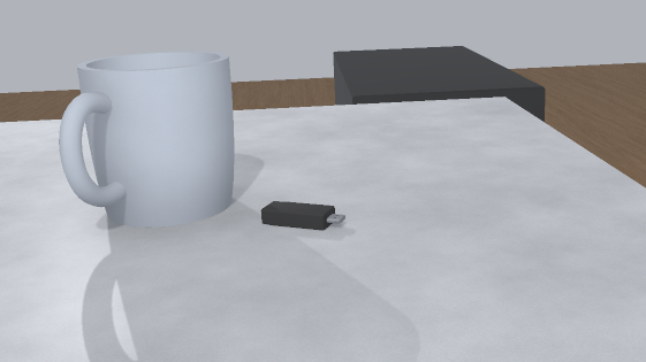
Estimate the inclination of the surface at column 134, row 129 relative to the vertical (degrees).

1

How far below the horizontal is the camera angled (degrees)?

17

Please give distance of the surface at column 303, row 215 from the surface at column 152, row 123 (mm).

86

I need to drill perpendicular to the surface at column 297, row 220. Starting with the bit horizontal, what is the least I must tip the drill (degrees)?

1

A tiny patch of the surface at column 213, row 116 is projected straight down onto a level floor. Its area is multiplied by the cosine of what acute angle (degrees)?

89

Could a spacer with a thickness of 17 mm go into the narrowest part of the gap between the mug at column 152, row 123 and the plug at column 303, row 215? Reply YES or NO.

YES

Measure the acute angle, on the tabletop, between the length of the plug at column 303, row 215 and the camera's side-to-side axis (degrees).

23

